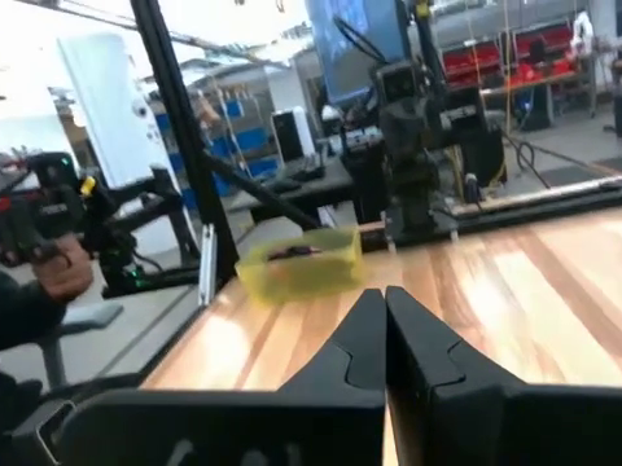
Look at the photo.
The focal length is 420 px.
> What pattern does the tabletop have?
It has wood-grain strips in lighter and darker shades.
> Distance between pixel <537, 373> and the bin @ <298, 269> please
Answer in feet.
1.1 ft
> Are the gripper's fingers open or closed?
The gripper's fingers are closed, with their tips together.
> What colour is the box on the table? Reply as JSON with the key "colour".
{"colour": "yellow"}
